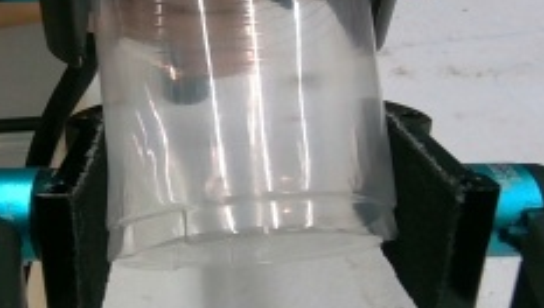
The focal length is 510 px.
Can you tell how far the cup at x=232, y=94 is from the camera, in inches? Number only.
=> 3.1
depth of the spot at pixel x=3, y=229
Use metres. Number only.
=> 0.064
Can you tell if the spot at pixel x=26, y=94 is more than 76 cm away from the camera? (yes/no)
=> yes
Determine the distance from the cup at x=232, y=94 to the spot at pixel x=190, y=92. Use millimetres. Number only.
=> 7
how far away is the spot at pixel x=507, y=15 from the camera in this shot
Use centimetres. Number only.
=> 49.6
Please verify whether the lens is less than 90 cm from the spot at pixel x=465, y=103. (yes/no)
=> yes
